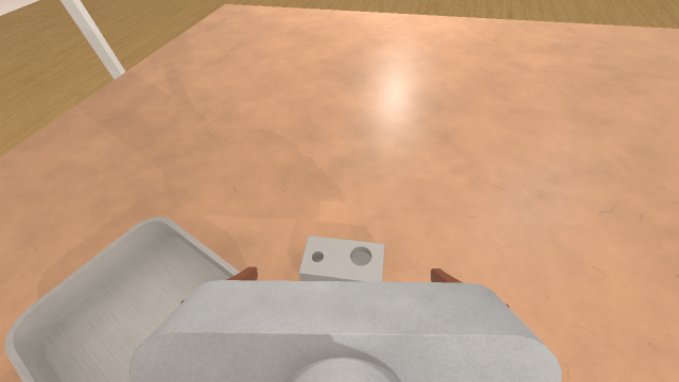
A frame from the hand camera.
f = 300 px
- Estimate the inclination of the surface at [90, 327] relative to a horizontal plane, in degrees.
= 0
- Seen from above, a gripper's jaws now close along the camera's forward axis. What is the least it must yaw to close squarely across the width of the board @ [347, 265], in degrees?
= 9
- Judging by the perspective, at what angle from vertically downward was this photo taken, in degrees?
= 40
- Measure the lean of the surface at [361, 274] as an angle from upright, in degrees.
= 89
